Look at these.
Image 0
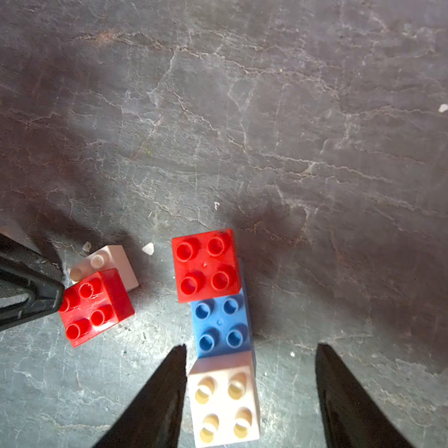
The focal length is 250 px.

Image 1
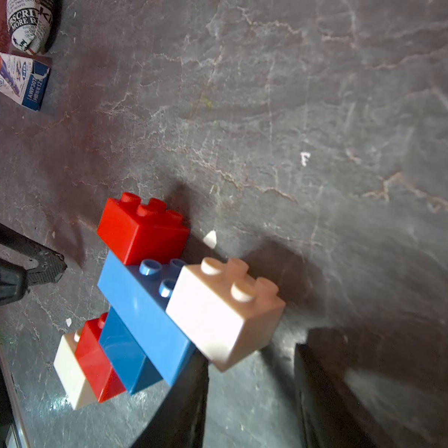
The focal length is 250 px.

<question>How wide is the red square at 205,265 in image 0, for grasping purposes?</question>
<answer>Roughly 3.3 cm</answer>
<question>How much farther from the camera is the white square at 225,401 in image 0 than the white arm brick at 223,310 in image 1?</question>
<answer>4.0 cm</answer>
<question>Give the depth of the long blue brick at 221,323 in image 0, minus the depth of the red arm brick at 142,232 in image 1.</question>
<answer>3.1 cm</answer>
